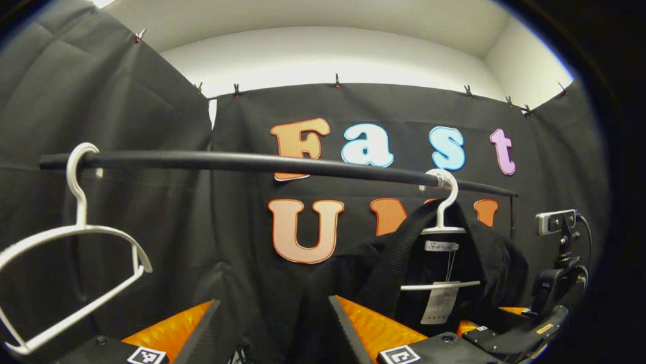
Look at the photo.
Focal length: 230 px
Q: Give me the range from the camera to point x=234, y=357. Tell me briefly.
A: Close to 29.7 inches.
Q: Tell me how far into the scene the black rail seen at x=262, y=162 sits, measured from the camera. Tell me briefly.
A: Somewhere near 7.7 inches.
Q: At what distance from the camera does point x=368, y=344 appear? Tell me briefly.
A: Maybe 3.1 inches.
